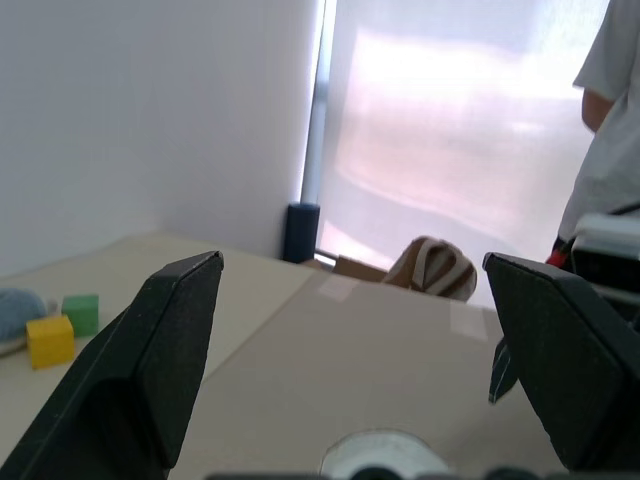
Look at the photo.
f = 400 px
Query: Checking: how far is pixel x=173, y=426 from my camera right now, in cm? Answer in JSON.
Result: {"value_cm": 7.1}
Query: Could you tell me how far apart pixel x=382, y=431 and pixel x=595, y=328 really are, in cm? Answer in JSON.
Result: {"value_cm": 35.5}
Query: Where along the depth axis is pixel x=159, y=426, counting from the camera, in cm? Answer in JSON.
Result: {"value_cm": 6.6}
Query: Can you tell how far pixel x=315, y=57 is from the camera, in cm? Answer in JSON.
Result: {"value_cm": 132.8}
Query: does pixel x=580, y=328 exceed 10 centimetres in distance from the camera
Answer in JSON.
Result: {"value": false}
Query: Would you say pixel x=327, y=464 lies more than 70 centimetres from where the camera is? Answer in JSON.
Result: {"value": false}
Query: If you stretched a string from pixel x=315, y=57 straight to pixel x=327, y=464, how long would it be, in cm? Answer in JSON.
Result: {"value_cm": 128.9}
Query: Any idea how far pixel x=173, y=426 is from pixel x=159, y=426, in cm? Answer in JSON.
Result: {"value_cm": 0.6}
